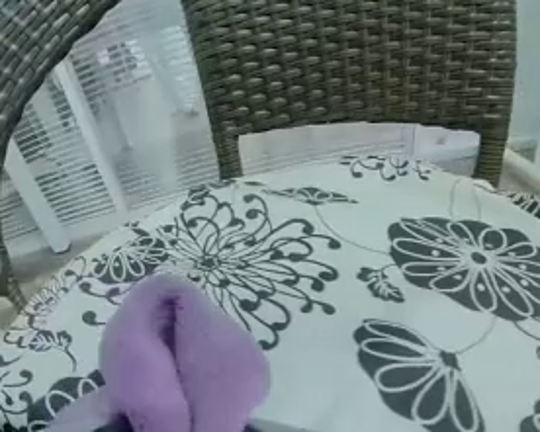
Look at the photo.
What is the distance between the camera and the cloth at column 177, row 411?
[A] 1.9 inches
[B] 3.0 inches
[B] 3.0 inches
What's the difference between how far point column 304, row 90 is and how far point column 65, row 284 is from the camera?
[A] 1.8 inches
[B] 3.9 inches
[B] 3.9 inches
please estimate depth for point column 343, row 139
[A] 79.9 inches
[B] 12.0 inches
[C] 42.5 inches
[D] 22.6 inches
[C] 42.5 inches
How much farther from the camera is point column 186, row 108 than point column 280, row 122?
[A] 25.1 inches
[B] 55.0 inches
[A] 25.1 inches
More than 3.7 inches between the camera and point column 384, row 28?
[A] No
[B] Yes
[B] Yes
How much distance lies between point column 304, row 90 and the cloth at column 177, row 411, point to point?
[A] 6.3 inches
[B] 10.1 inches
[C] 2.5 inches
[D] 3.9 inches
[B] 10.1 inches
